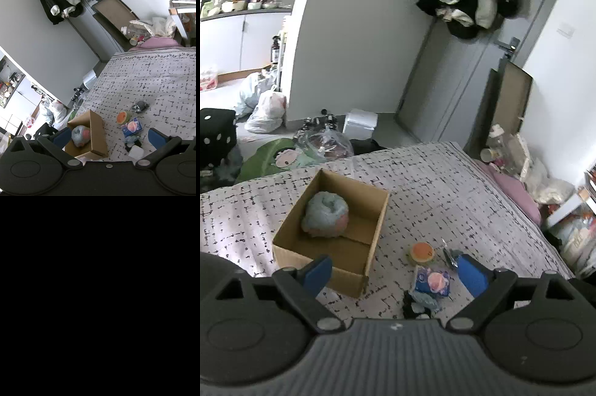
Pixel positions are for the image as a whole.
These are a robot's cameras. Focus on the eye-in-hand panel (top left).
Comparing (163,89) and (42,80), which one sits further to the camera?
(42,80)

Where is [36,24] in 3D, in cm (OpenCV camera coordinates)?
(-79.3, -90.9, 114.3)

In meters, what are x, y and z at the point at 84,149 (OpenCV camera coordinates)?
(-0.066, 0.232, 0.500)

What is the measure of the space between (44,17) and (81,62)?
863 millimetres

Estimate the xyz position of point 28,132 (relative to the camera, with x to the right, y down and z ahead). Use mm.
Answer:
(-1482, 710, 2161)

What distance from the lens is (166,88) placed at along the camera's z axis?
415mm

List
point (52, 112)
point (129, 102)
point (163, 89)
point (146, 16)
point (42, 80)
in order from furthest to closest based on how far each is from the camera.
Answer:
1. point (52, 112)
2. point (42, 80)
3. point (146, 16)
4. point (129, 102)
5. point (163, 89)

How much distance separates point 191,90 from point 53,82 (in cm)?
146.5

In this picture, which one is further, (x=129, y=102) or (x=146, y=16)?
(x=146, y=16)

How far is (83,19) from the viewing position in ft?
4.178

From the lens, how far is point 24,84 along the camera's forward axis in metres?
2.186

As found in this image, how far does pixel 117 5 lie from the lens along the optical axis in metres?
0.815

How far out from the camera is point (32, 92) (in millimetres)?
2338

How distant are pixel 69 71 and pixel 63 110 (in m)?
0.539

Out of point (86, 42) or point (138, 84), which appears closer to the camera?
point (138, 84)

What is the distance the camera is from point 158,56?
1.789ft

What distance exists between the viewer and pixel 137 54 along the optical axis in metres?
0.654

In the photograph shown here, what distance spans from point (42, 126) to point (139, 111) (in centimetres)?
135.9

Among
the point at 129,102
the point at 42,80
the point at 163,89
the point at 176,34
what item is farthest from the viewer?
the point at 42,80

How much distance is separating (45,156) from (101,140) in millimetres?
401

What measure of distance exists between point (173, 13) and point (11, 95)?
2.759 metres

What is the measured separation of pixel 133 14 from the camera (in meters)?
0.889

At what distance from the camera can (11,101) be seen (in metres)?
2.044
